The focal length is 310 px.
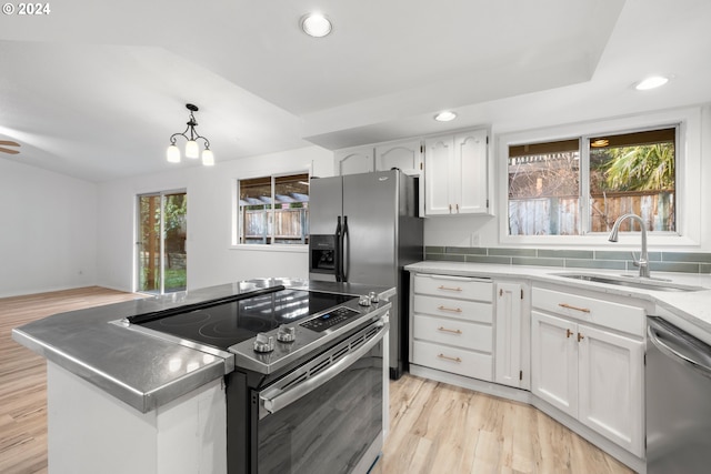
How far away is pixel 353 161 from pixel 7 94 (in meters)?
4.14

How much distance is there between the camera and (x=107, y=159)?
5.39 m

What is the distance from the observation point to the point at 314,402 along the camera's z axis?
0.98 metres

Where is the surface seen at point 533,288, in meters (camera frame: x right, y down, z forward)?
(1.24, 0.35, 2.12)

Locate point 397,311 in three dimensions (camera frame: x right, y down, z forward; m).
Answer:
(0.35, 0.62, 2.54)

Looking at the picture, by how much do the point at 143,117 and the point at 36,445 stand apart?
11.2ft

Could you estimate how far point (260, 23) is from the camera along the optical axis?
172 centimetres

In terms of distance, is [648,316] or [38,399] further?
[38,399]

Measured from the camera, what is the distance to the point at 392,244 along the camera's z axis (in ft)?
8.25

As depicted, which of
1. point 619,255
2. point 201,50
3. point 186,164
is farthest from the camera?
point 186,164

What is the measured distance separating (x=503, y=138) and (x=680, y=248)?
153 centimetres

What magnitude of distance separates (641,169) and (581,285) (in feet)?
4.56

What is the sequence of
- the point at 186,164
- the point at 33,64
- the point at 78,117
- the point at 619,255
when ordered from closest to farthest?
1. the point at 619,255
2. the point at 33,64
3. the point at 78,117
4. the point at 186,164

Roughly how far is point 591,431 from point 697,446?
35.6 inches

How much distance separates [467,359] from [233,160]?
13.7 feet

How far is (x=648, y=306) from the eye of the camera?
1.54 meters

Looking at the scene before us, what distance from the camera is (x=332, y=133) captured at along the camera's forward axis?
278cm

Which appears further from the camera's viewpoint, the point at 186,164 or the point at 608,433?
the point at 186,164

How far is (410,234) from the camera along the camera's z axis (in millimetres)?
2770

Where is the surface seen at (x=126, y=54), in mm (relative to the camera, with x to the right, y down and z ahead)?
(-2023, -1606, 2701)

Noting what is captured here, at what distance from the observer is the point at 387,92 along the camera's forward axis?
244 centimetres

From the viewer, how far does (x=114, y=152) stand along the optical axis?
16.6 ft

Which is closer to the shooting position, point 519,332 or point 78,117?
point 519,332
